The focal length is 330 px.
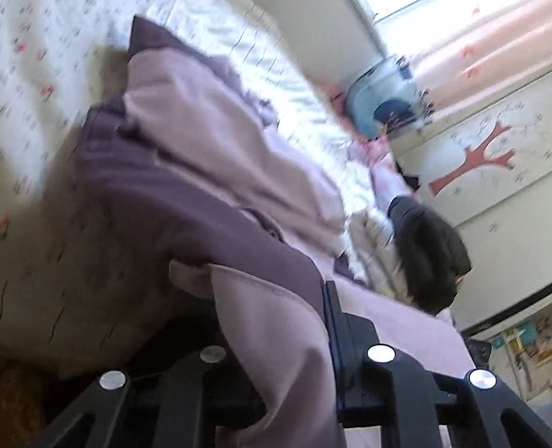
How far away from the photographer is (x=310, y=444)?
2.74 inches

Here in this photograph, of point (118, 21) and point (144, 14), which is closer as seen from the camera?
point (118, 21)

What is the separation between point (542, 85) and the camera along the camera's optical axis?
1.513 meters

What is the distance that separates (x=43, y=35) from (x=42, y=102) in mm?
91

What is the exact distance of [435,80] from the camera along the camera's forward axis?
4.770 feet

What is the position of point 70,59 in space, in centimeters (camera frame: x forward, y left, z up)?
(27.4, 22.2, 17.1)

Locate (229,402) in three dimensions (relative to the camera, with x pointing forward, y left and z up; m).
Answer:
(0.072, 0.012, -0.043)

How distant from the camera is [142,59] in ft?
0.995

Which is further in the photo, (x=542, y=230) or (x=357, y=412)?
(x=542, y=230)

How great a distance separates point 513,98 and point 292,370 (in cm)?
233.7

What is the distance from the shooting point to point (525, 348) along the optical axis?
54.25 inches

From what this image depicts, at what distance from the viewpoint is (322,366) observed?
7.8 cm

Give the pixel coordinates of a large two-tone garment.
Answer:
[200, 151]

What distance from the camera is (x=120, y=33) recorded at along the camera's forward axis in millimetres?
388

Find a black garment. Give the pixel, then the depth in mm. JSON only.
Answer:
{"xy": [430, 258], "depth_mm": 793}

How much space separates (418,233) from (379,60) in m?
1.076

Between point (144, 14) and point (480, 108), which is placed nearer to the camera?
point (144, 14)

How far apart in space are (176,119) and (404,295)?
0.725 meters

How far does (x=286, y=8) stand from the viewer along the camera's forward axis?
3.799 feet
